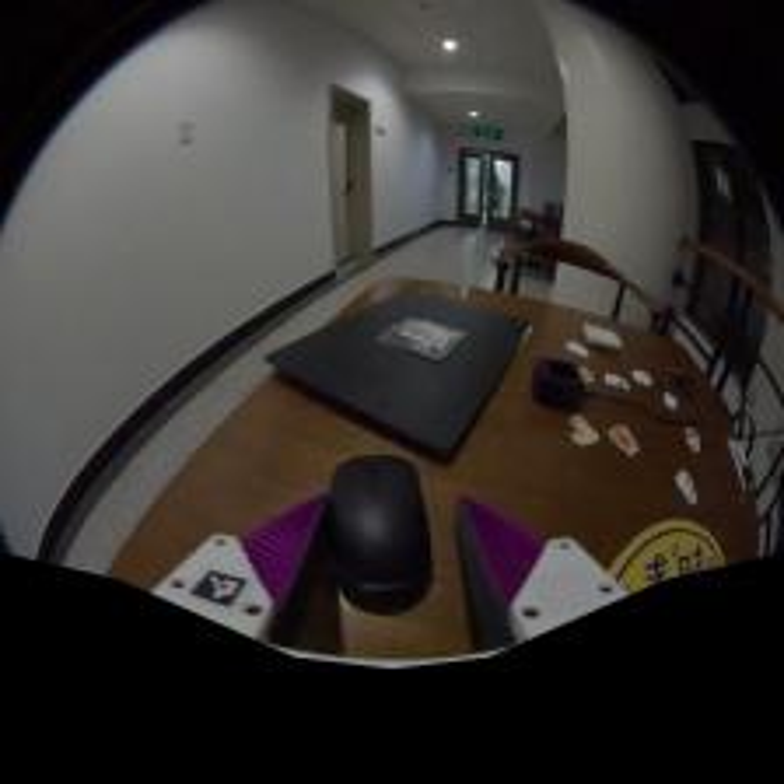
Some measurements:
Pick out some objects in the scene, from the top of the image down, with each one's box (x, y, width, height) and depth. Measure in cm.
1. wooden chair: [497, 238, 171, 94], 100.3 cm
2. black laptop: [266, 290, 266, 165], 31.6 cm
3. clear plastic packet: [378, 318, 88, 42], 37.2 cm
4. small paper sticker: [570, 416, 28, 32], 25.3 cm
5. small paper sticker: [609, 427, 31, 28], 25.0 cm

